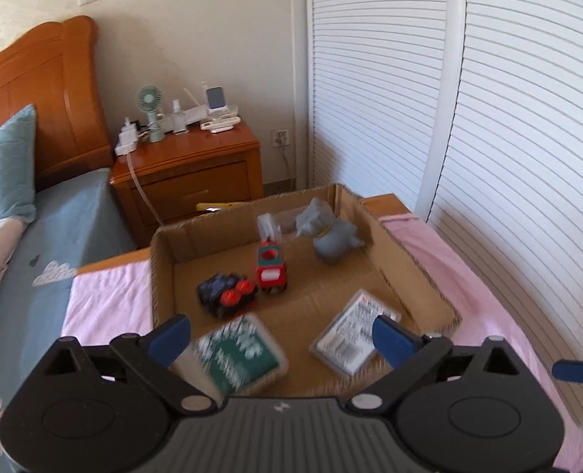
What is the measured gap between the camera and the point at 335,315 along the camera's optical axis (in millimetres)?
286

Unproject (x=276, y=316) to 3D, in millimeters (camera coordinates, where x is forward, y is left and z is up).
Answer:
(290, 15, -83)

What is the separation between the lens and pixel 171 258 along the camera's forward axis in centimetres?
34.5

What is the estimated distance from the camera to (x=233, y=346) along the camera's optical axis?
220 millimetres

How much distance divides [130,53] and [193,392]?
1.177 m

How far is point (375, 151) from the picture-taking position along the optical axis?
2.815 feet

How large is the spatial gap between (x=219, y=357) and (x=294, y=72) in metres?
1.201

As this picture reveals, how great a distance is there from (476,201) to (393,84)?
0.387 metres

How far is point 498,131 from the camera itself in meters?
0.396

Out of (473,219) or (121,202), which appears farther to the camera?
(121,202)

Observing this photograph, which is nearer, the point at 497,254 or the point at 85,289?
the point at 85,289

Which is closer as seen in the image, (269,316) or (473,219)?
(269,316)

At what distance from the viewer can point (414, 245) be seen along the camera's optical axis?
385 millimetres

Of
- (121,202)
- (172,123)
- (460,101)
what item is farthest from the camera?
(172,123)

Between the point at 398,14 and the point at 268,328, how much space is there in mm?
747

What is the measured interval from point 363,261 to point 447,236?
38.2 cm

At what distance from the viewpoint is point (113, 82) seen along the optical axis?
0.821 m

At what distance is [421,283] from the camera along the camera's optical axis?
0.825ft

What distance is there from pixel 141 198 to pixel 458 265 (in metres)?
0.834

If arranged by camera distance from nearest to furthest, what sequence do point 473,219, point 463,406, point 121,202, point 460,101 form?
point 463,406 → point 460,101 → point 473,219 → point 121,202

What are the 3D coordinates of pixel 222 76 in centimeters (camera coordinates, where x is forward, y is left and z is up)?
(100.7, 27.0, 64.4)

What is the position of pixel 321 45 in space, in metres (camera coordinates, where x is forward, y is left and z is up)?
(0.931, -0.121, 0.734)

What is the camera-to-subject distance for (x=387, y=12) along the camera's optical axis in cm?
55.3
